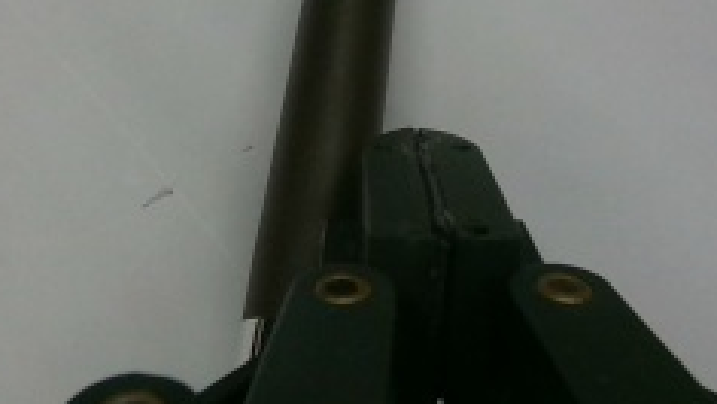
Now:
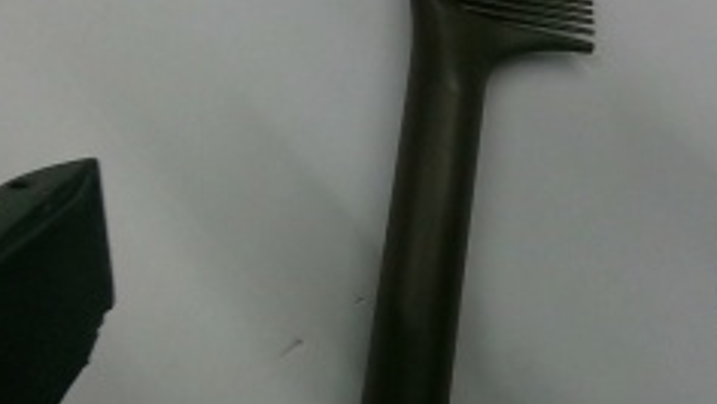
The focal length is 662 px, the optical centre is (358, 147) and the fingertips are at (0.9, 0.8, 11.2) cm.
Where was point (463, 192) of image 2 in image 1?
[375, 7]
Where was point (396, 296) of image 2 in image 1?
[308, 97]
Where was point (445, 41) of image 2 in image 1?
out of view
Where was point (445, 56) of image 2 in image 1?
out of view
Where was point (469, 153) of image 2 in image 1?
out of view
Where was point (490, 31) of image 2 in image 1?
out of view
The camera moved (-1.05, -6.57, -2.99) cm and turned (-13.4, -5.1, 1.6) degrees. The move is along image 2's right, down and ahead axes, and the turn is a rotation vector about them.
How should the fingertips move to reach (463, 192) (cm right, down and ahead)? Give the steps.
In image 1: (375, 7)
Lens distortion: small
With the camera's turn undone = (375, 7) rotated by (13.4, 5.1, -1.6) degrees = (432, -169)
Shift in y = -169 − 192 = -361 px
Pixels from centre = -169 − 147 = -316 px
Depth = (focal length × move down − pixels from centre × move ahead) / shift = (662 × (-6.57) − (-316) × (-2.99)) / (-361) = (-4349.34 − 944.84) / (-361) = -5294.18 / (-361) = 14.7 cm
Right of the camera = (x − centre x) × depth / focal length = (463 − 358) × 14.7 / 662 = 2.3 cm
Down from the camera = (y − centre y) × depth / focal length = (192 − 147) × 14.7 / 662 = 1.0 cm
Offset = (right, down, depth) − fingertips = (2.3, 1.0, 14.7) − (0.9, 0.8, 11.2) = (1.4, 0.2, 3.5) cm
Is that point where the fingertips would close? no
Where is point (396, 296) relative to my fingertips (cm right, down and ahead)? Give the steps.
In image 1: (308, 97)
Lens distortion: small
With the camera's turn undone = (308, 97) rotated by (13.4, 5.1, -1.6) degrees = (363, -64)
Shift in y = -64 − 296 = -360 px
Pixels from centre = -64 − 147 = -211 px
Depth = (focal length × move down − pixels from centre × move ahead) / shift = (662 × (-6.57) − (-211) × (-2.99)) / (-360) = (-4349.34 − 630.89) / (-360) = -4980.23 / (-360) = 13.8 cm
Right of the camera = (x − centre x) × depth / focal length = (396 − 358) × 13.8 / 662 = 0.8 cm
Down from the camera = (y − centre y) × depth / focal length = (296 − 147) × 13.8 / 662 = 3.1 cm
Offset = (right, down, depth) − fingertips = (0.8, 3.1, 13.8) − (0.9, 0.8, 11.2) = (-0.1, 2.3, 2.6) cm
Is that point where the fingertips would close? no
